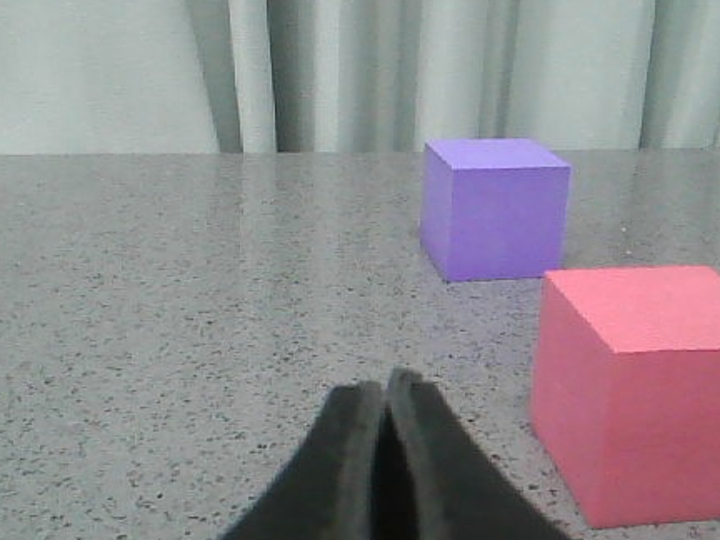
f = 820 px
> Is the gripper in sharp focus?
No, it's blurry
> Need depth of the purple cube at column 495, row 207 from the camera. Report lengths in millimetres.
~400 mm.
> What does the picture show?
A purple cube and a pink-red cube sit on a speckled gray surface, with dark gripper fingers in the foreground and pale curtain-like folds behind.
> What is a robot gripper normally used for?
Grasping and moving objects
